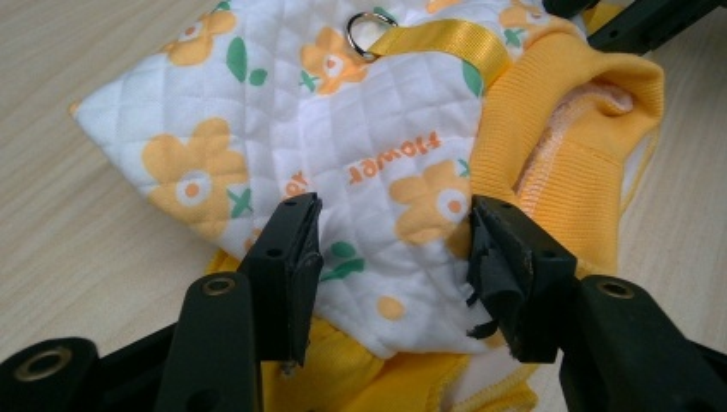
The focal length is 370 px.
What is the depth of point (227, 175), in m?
0.11
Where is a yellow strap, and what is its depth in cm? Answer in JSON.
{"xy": [458, 38], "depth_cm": 12.2}
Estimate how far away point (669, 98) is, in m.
0.17
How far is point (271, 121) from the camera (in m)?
0.11
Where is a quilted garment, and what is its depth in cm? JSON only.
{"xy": [252, 117], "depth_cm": 10.9}
